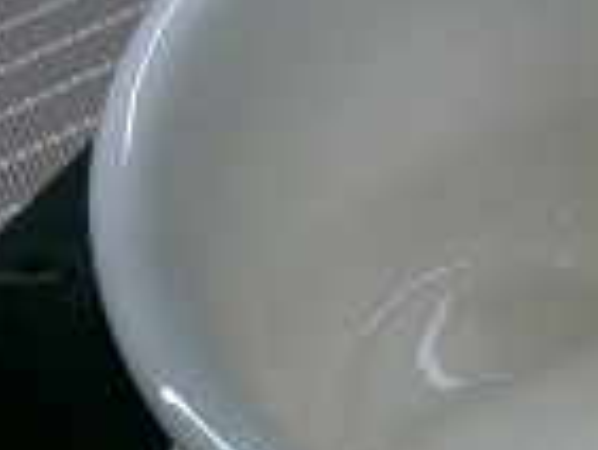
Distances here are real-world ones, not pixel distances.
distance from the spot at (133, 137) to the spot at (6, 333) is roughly 1.9cm
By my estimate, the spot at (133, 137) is 8.4cm from the camera.
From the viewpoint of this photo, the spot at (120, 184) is 8.1cm away.
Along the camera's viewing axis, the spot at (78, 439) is 8.2cm out.
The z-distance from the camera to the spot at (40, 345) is 7.9cm.
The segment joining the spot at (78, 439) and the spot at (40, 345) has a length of 0.9cm.
